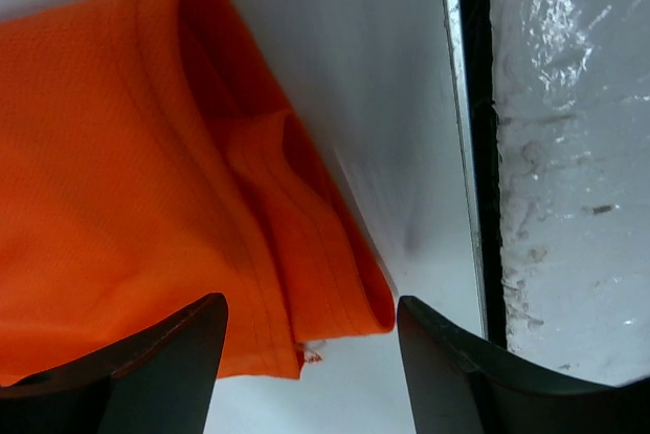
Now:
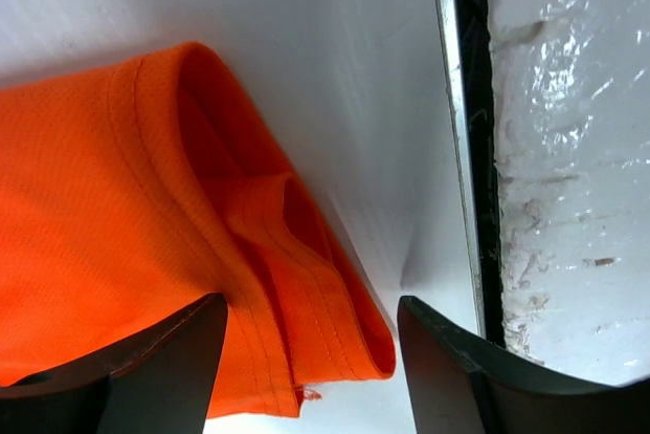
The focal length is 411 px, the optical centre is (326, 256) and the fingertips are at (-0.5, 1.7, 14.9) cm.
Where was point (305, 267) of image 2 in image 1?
[305, 211]
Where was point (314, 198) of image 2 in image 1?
[313, 139]
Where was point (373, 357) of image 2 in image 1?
[372, 310]
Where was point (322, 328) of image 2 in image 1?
[322, 279]
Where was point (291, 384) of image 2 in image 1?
[291, 342]
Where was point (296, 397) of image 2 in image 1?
[297, 358]
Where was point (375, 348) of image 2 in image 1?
[374, 302]
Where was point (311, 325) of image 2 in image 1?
[311, 276]
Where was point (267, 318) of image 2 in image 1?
[268, 270]
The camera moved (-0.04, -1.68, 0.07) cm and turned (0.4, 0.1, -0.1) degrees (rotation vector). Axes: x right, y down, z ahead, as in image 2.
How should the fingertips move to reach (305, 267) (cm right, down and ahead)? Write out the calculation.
Match in image 1: (305, 211)
Lens distortion: small
With the camera's turn undone = (305, 211) rotated by (-0.4, -0.1, 0.1) degrees = (304, 214)
Disparity in y = 214 - 267 = -53 px
Pixels from centre = 214 - 256 = -42 px
Depth = (focal length × move down - pixels from centre × move ahead) / disparity = (411 × (-1.68) - (-42) × 0.07) / (-53) = (-690.48 - (-2.94)) / (-53) = -687.54 / (-53) = 13.0 cm
Right of the camera = (x - centre x) × depth / focal length = (305 - 326) × 13.0 / 411 = -0.7 cm
Down from the camera = (y - centre y) × depth / focal length = (267 - 256) × 13.0 / 411 = 0.3 cm
From the fingertips = (right, down, depth) - fingertips = (-0.7, 0.3, 13.0) - (-0.5, 1.7, 14.9) = (-0.2, -1.4, -1.9) cm
Between the fingers? no
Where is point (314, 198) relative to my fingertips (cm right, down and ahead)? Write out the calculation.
Match in image 1: (313, 139)
Lens distortion: small
With the camera's turn undone = (313, 139) rotated by (-0.4, -0.1, 0.1) degrees = (313, 142)
Disparity in y = 142 - 198 = -56 px
Pixels from centre = 142 - 256 = -114 px
Depth = (focal length × move down - pixels from centre × move ahead) / disparity = (411 × (-1.68) - (-114) × 0.07) / (-56) = (-690.48 - (-7.98)) / (-56) = -682.5 / (-56) = 12.2 cm
Right of the camera = (x - centre x) × depth / focal length = (314 - 326) × 12.2 / 411 = -0.4 cm
Down from the camera = (y - centre y) × depth / focal length = (198 - 256) × 12.2 / 411 = -1.7 cm
From the fingertips = (right, down, depth) - fingertips = (-0.4, -1.7, 12.2) - (-0.5, 1.7, 14.9) = (0.1, -3.4, -2.7) cm
Between the fingers? no
